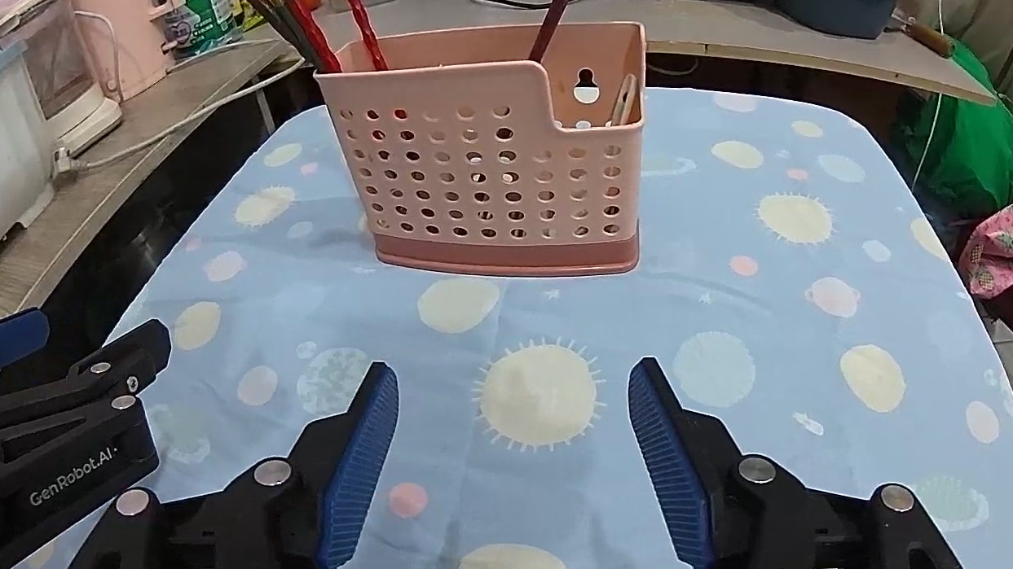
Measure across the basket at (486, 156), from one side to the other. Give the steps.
True size ≈ 16.0 cm
Edge pixels: (480, 27), (486, 274)
Size in the image = √((486 - 480)² + (274 - 27)²) = 247 px
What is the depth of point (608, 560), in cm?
19.4
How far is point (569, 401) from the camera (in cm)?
26.0
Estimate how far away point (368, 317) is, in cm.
31.8
